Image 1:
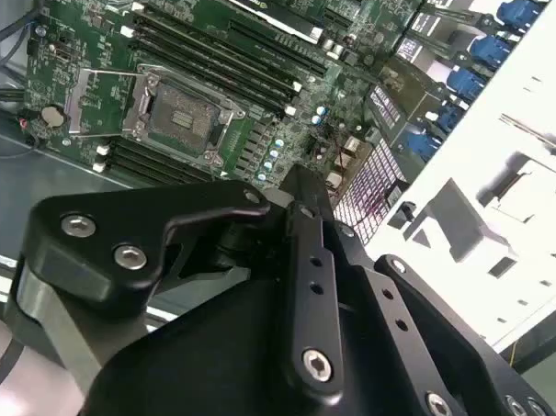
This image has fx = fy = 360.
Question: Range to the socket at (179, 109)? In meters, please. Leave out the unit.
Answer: 0.338

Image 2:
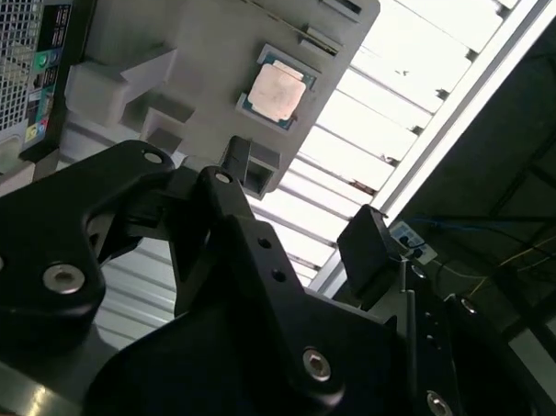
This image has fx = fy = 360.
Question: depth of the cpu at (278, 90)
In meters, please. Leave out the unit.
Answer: 0.322

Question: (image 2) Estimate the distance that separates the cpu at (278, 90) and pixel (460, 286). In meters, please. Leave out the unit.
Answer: 1.444

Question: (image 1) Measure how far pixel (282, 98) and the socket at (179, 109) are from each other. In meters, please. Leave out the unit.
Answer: 0.097

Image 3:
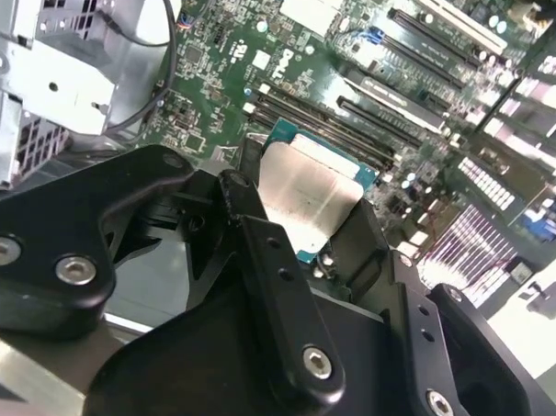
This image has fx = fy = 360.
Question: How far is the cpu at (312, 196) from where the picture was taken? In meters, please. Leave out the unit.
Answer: 0.143

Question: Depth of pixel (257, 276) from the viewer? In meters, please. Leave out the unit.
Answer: 0.075

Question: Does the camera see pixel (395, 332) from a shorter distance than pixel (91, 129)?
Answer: yes

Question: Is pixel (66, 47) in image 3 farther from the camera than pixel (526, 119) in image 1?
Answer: no

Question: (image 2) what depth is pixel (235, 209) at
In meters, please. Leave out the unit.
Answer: 0.098

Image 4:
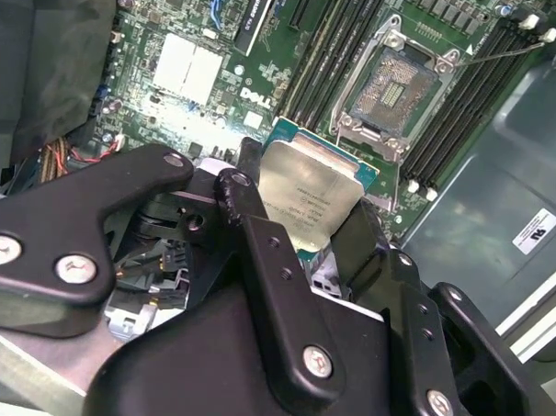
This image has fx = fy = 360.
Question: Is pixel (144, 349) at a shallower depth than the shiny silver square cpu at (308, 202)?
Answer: yes

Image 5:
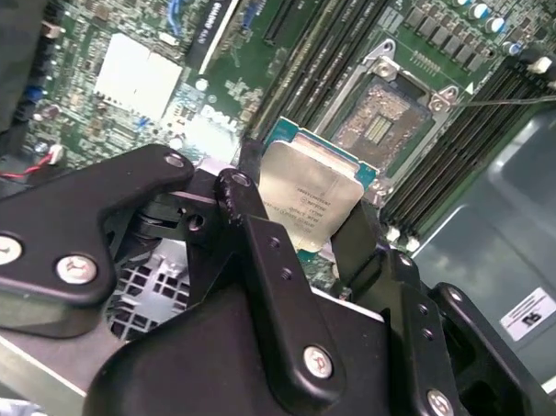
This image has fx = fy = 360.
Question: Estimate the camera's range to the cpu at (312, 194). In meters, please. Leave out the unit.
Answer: 0.145

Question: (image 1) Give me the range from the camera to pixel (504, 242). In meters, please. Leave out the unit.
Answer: 0.263

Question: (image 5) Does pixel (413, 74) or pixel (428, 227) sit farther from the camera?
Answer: pixel (428, 227)

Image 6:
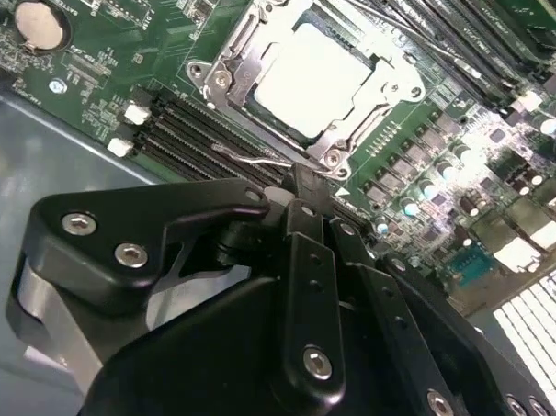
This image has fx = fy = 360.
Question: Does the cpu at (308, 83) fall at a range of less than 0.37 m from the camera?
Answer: yes

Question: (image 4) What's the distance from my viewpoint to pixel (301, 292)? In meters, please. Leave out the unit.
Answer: 0.075

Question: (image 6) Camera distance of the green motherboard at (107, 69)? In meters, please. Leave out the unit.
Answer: 0.177

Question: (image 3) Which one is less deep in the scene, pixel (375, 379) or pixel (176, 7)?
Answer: pixel (375, 379)

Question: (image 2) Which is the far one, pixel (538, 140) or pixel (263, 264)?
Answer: pixel (538, 140)

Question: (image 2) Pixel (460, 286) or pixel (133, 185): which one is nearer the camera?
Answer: pixel (133, 185)

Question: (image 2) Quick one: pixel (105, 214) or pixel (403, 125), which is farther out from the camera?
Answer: pixel (403, 125)

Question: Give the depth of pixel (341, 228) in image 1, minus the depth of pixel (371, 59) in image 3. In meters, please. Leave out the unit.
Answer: -0.186

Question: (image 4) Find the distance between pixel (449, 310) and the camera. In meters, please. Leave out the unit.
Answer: 0.107

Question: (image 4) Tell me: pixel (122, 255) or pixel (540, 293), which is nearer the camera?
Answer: pixel (122, 255)

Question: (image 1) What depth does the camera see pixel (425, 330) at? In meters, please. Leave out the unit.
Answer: 0.100

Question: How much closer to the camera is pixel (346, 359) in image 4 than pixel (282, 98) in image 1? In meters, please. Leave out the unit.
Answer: 0.250

